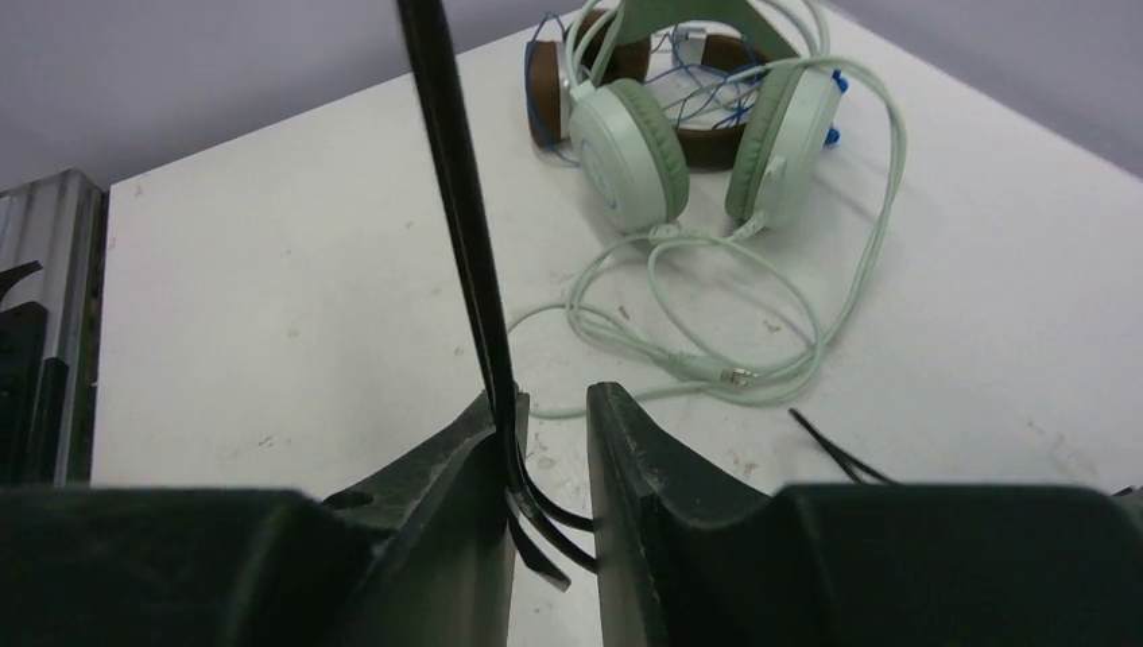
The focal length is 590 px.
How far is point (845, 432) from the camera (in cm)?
31.6
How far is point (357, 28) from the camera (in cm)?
59.0
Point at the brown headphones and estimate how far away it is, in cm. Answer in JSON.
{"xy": [708, 144], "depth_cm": 43.3}
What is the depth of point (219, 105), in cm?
58.5
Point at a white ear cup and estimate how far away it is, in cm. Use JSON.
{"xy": [612, 148], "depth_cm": 35.2}
